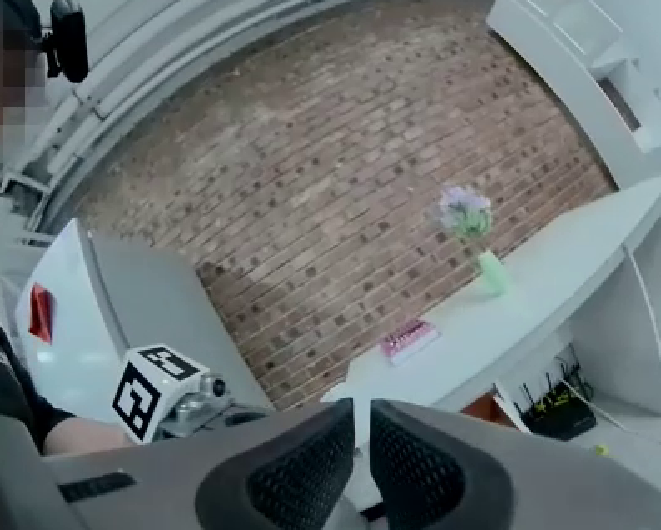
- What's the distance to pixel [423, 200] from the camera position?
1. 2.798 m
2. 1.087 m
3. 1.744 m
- 2.
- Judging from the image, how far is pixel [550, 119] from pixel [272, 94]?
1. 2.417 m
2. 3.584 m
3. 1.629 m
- 3.
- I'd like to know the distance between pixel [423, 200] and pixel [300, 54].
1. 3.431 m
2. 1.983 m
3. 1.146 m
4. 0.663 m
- 3.
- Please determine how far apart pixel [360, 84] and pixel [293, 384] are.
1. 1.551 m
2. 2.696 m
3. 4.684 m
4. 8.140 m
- 1.
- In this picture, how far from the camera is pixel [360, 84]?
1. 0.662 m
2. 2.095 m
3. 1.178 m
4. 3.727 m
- 3.
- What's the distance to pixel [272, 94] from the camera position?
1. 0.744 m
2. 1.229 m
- 2.
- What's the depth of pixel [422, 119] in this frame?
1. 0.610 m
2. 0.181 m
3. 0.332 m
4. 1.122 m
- 4.
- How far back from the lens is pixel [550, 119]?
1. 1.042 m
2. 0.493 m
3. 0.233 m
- 1.
